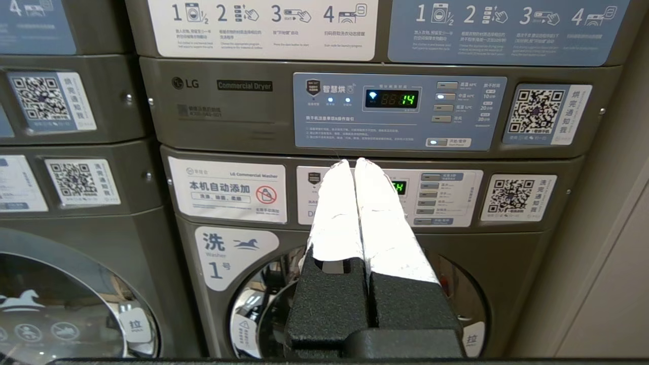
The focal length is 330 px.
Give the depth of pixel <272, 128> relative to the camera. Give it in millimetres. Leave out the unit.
459
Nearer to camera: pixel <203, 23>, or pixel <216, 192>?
pixel <203, 23>
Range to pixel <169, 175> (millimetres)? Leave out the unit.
531
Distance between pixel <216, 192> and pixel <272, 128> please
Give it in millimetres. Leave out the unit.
146
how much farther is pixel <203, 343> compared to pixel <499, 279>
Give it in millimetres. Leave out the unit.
182
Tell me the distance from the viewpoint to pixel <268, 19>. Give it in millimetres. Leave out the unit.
396
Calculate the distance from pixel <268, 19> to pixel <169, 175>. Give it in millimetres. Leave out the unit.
294
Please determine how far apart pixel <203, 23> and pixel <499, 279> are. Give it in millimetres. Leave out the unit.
628
